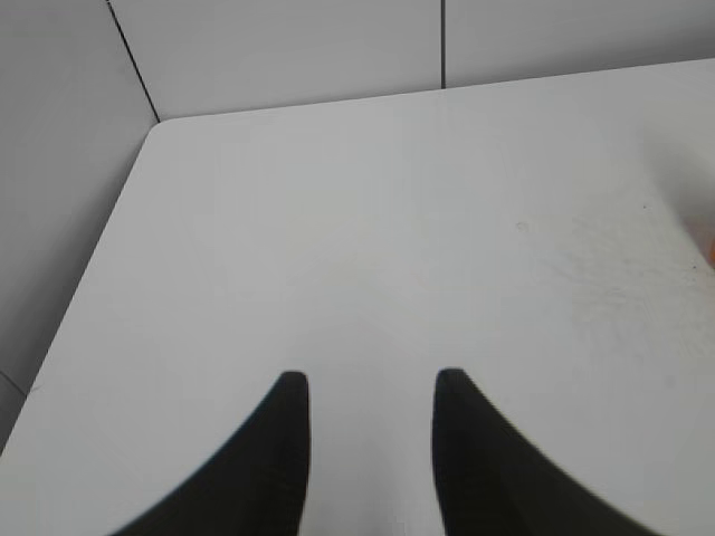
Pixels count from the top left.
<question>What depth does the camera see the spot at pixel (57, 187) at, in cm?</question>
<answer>56</answer>
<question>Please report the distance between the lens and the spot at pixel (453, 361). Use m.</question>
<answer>0.42</answer>
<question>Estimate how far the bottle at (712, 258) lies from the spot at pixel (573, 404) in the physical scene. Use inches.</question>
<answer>8</answer>
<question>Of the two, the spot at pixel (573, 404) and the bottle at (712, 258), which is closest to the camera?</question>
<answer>spot at pixel (573, 404)</answer>
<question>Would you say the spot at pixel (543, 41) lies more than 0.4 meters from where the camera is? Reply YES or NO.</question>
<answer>YES.</answer>
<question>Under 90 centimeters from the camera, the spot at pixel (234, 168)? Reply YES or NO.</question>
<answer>YES.</answer>
